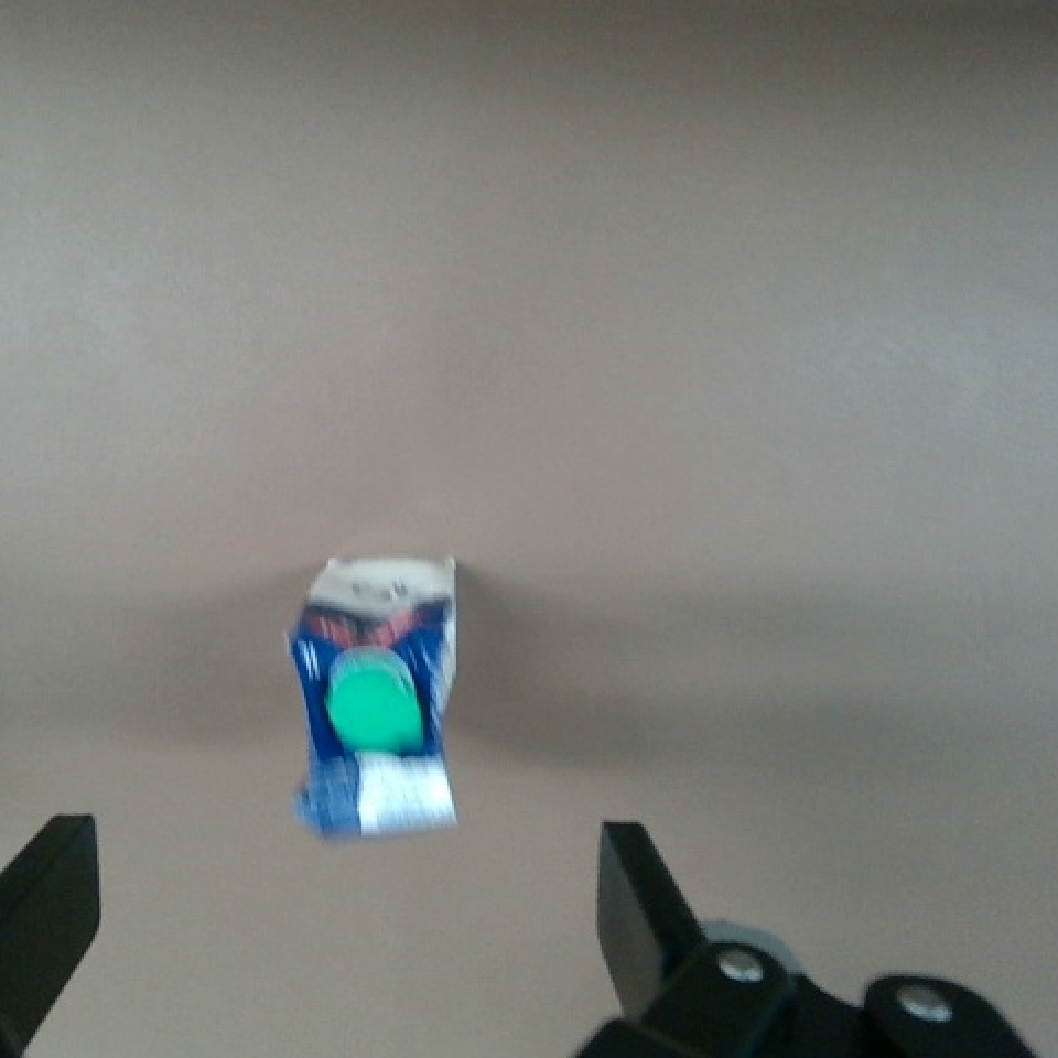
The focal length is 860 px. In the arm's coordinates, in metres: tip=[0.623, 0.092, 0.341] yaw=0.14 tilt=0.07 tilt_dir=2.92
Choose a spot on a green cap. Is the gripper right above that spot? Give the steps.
Green cap: at (375, 715)
Going straight down, the gripper lands at: (405, 661)
Error right in the picture ~ -0.011 m
Error up in the picture ~ -0.019 m
Picture right, in the arm's axes = (cos(yaw), sin(yaw)) = (cos(0.14), sin(0.14)) = (0.990, 0.140)
Picture up, in the arm's axes = (-sin(yaw), cos(yaw)) = (-0.140, 0.990)
Move = error right * picture right + error up * picture up = -0.011 * (0.990, 0.140) + (-0.019) * (-0.140, 0.990) = (-0.008, -0.020) m
Target = tip + move = (0.623, 0.092) + (-0.008, -0.020) = (0.615, 0.072) m
Length of the move = sqrt((-0.008)**2 + (-0.020)**2) = 0.022 m
Lined up (within 0.02 m)? 0.022 >= 0.02, so no
